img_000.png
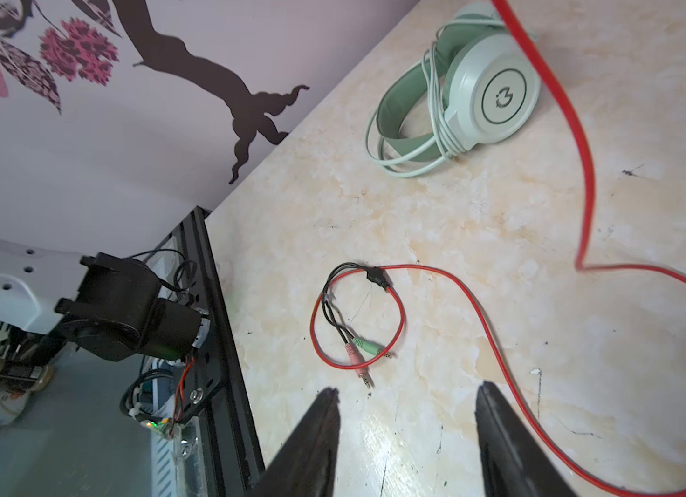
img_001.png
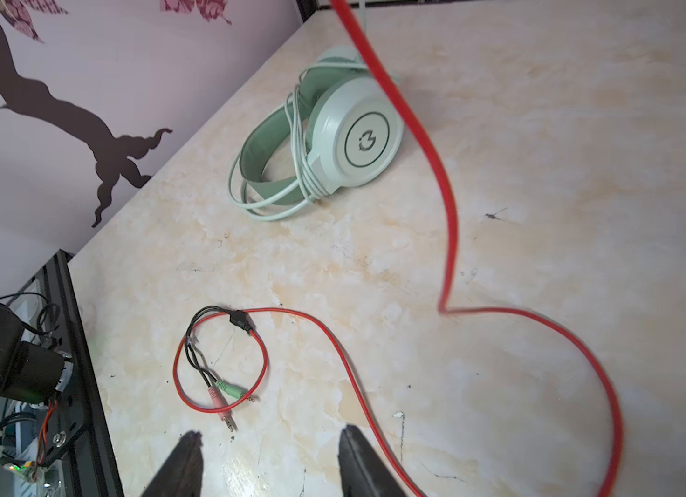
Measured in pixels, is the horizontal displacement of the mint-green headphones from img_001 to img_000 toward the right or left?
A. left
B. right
B.
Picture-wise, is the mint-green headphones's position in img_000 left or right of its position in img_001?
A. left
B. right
B.
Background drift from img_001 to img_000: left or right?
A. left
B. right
B.
